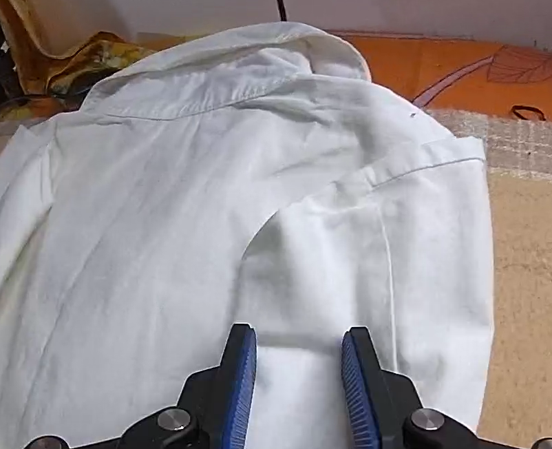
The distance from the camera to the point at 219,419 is eight centimetres.
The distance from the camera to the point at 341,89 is seventeen centimetres.
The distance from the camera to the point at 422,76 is twenty centimetres.
